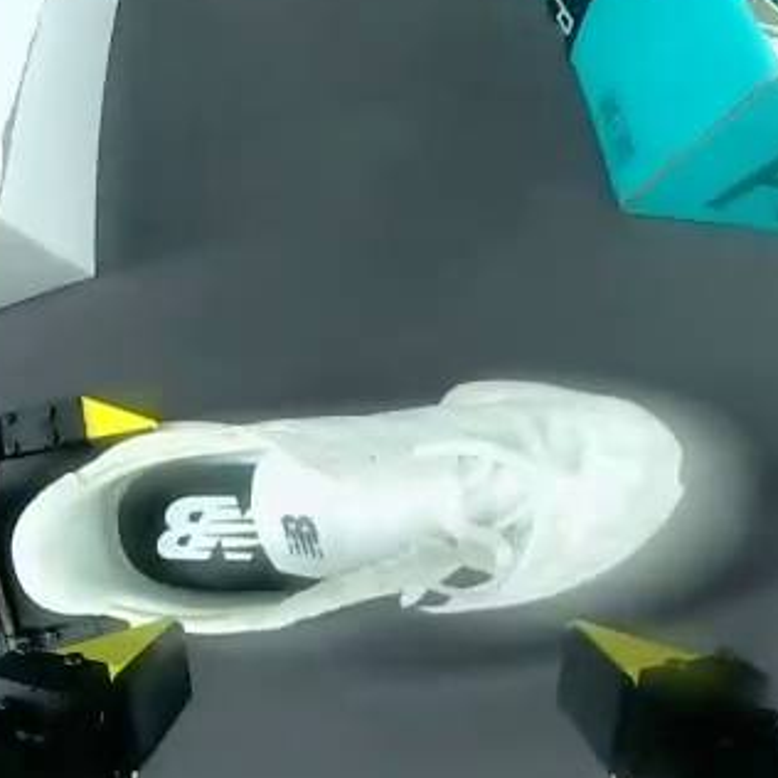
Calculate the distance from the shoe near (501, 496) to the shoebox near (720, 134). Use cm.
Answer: ~19.5 centimetres
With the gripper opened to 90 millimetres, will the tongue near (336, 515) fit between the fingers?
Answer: Yes.
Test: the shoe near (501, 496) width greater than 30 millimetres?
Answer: Yes.
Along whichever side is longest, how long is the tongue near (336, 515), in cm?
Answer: 6.8 centimetres.
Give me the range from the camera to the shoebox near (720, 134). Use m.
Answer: About 0.168 metres.
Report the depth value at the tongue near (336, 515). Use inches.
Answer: Around 7.3 inches.
